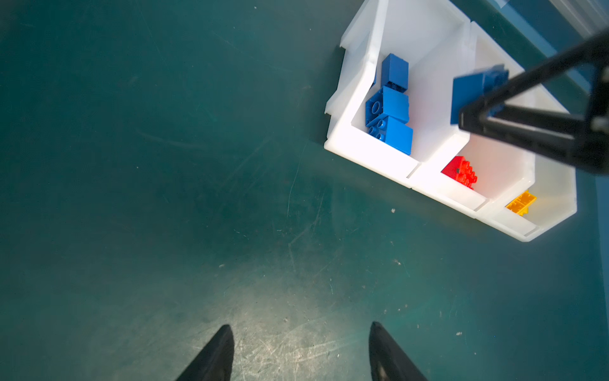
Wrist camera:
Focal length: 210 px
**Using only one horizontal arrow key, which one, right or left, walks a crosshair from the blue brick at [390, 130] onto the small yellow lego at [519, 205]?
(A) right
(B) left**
A

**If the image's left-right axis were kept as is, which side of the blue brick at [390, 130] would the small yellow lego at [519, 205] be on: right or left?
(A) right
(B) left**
A

